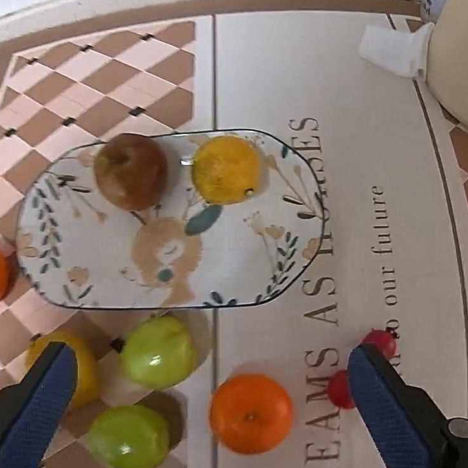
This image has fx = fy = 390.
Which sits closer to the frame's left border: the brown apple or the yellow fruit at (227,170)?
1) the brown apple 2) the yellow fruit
1

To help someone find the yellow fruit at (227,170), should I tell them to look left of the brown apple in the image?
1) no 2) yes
1

